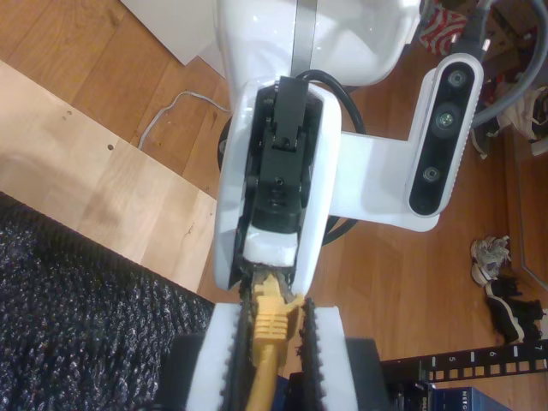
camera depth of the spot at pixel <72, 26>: 1.7 m
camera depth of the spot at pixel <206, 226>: 0.8 m
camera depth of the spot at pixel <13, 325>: 0.4 m
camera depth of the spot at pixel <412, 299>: 2.5 m
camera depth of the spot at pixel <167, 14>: 1.9 m
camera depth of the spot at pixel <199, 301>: 0.6 m
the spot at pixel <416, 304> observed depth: 2.5 m
